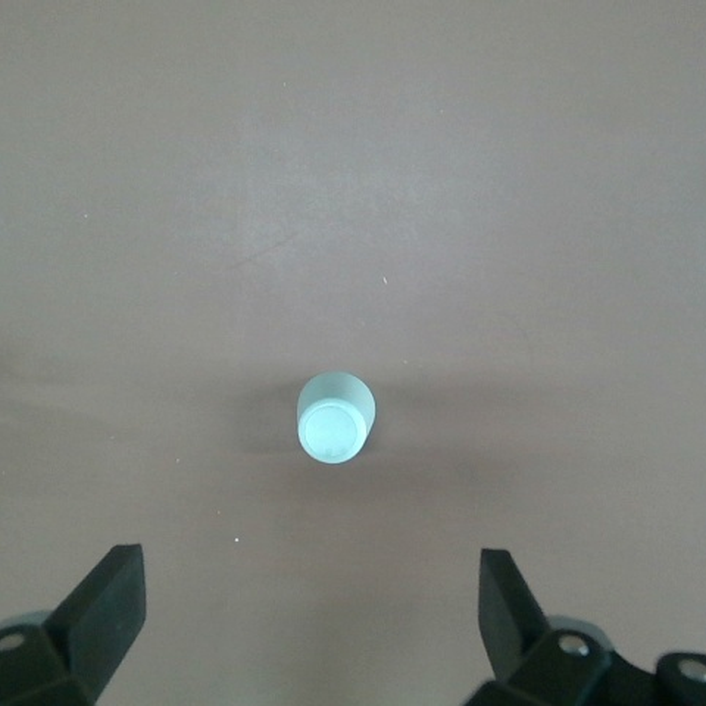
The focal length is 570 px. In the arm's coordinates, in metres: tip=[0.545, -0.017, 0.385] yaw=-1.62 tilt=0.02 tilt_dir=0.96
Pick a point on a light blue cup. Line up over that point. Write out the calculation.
Light blue cup: pixel (337, 403)
Going straight down, the gripper lands at: (347, 378)
Error right in the picture ≈ -0.007 m
Error up in the picture ≈ -0.012 m
Picture right, in the arm's axes = (cos(yaw), sin(yaw)) = (cos(-1.62), sin(-1.62)) = (-0.049, -0.999)
Picture up, in the arm's axes = (-sin(yaw), cos(yaw)) = (0.999, -0.049)
Move = error right × picture right + error up × picture up = -0.007 × (-0.049, -0.999) + (-0.012) × (0.999, -0.049) = (-0.012, 0.008) m
New position = tip + move = (0.545, -0.017) + (-0.012, 0.008) = (0.533, -0.009) m
Length of the move = √((-0.012)² + 0.008²) = 0.014 m
Lined up before moving (within 0.02 m)? 0.014 < 0.02, so yes
